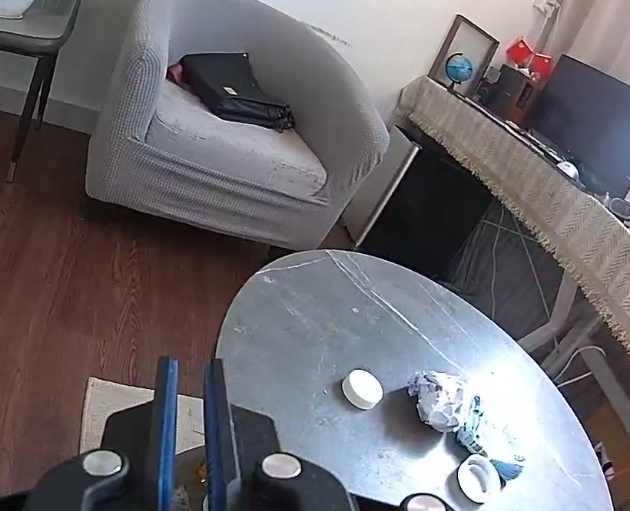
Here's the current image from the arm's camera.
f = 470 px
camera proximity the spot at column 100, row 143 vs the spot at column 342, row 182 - The spot at column 100, row 143
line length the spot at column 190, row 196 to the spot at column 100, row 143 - 0.259 metres
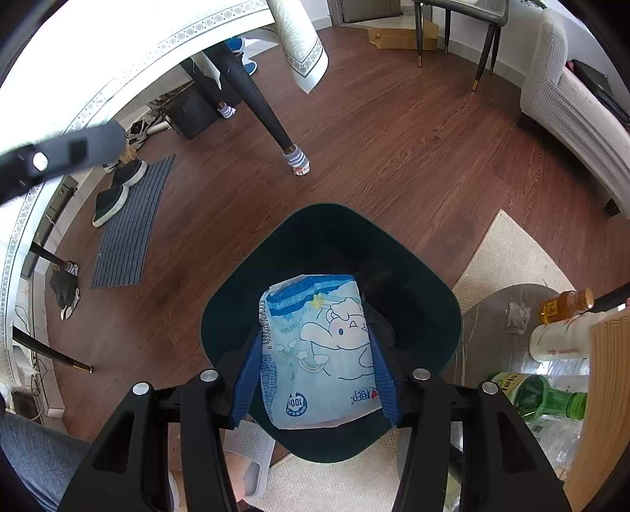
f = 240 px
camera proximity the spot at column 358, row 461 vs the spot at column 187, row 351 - The spot at column 358, row 461
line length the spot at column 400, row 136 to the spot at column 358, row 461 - 0.868 metres
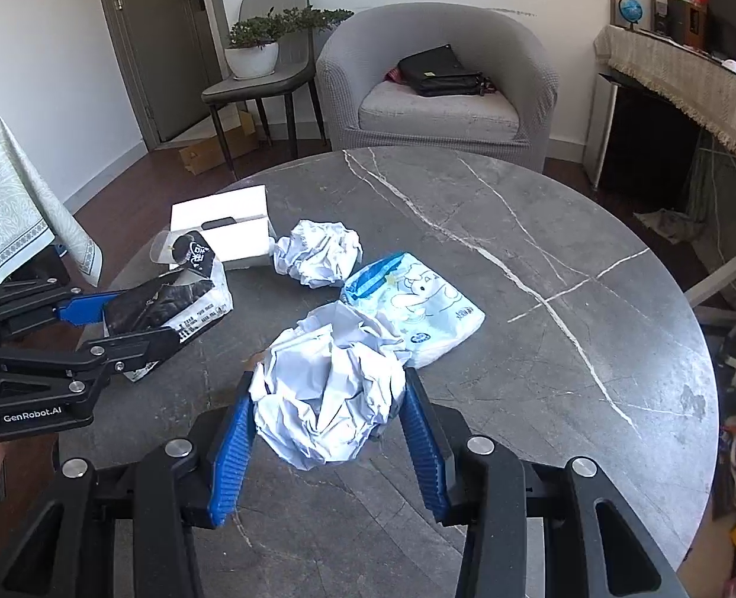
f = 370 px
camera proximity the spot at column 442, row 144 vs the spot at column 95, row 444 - The spot at column 95, row 444
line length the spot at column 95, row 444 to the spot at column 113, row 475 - 0.154 metres
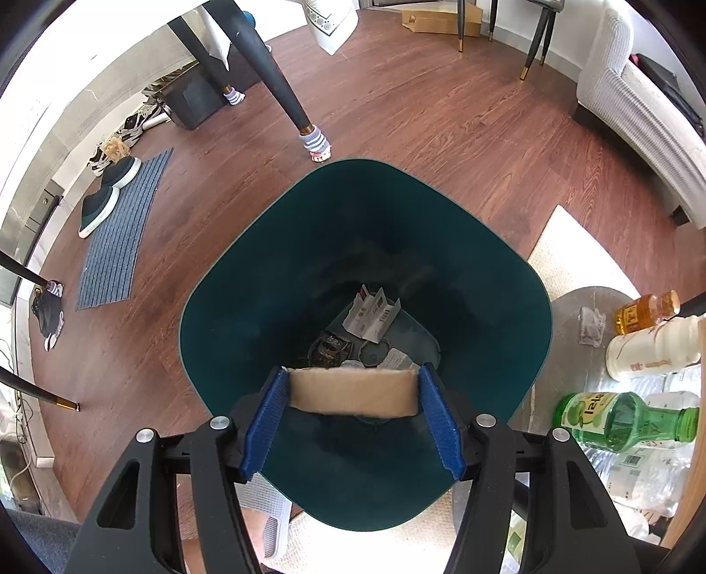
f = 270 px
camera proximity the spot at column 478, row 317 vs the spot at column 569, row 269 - The spot at column 478, row 317
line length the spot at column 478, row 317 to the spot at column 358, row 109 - 0.659 metres
